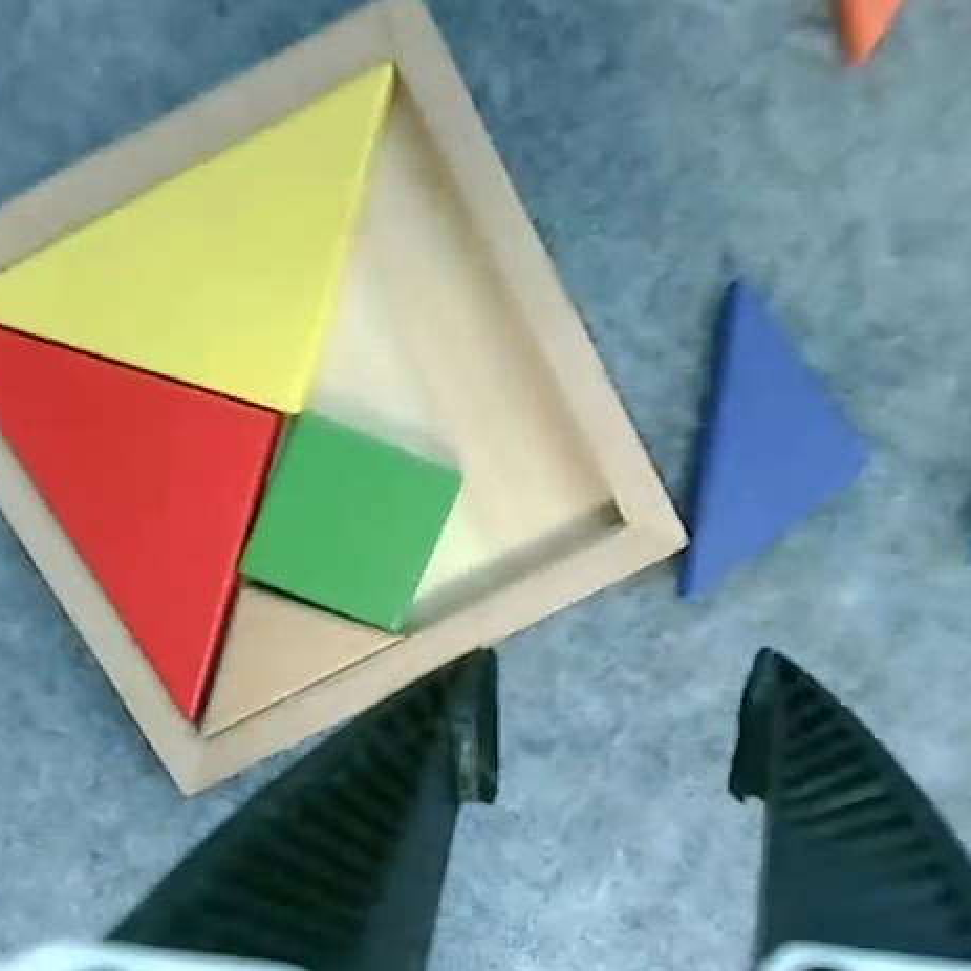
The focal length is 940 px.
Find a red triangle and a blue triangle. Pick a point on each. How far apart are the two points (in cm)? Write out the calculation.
Red triangle: at (149, 466), depth ≈ 18.8 cm
Blue triangle: at (779, 449), depth ≈ 19.4 cm
Offset across the image ≈ 12.6 cm
Depth offset = 19.4 - 18.8 = 0.6 cm
Distance = sqrt(offset across the image^2 + depth offset^2) = sqrt(12.6^2 + 0.6^2) = 12.6 cm
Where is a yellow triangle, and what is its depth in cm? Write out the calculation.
Pixel: (200, 284)
Edge pixels: (167, 179), (293, 411)
Size in pixels = sqrt((293 - 167)^2 + (411 - 179)^2) = 264 px
True size ≈ 4.9 cm
Distance from the camera = focal length * true size / size in pixels = 940 * 4.9 / 264 = 17.4 cm
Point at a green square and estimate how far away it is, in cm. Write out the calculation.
Pixel: (355, 508)
Edge pixels: (267, 490), (429, 555)
Size in pixels = sqrt((429 - 267)^2 + (555 - 490)^2) = 175 px
True size ≈ 3.5 cm
Distance from the camera = focal length * true size / size in pixels = 940 * 3.5 / 175 = 18.8 cm
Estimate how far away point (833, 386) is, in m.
0.201
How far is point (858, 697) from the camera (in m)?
0.214
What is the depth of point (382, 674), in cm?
20.0
